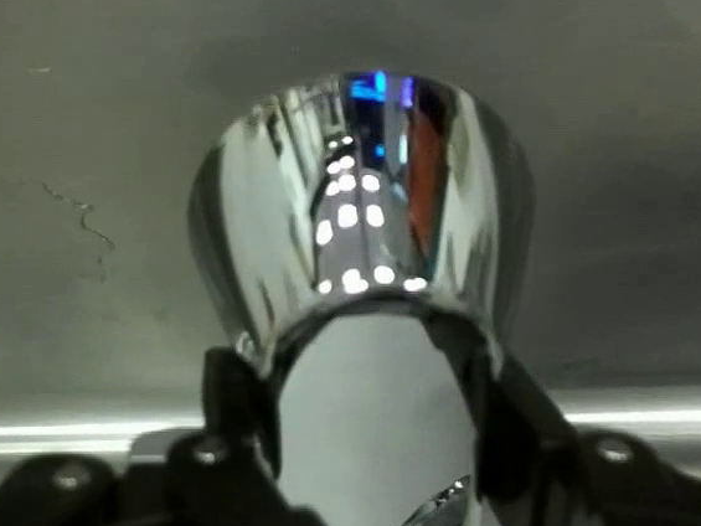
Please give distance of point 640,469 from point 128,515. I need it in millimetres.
I get 69 millimeters.
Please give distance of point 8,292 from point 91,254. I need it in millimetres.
I get 50 millimeters.
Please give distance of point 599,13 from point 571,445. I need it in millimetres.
I get 347 millimeters.
